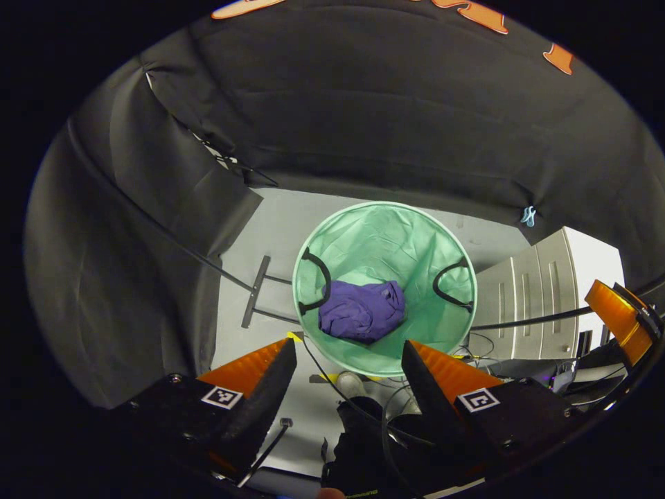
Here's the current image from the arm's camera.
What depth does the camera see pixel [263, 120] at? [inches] About 25.1 inches.
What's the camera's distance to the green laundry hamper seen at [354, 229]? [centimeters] The camera is 48.3 centimeters from the green laundry hamper seen at [354, 229].
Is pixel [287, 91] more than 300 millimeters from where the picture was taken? Yes
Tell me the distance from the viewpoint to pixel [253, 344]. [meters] Depth: 0.753 meters.
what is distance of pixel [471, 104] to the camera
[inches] That's 17.2 inches.
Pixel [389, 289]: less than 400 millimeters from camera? No
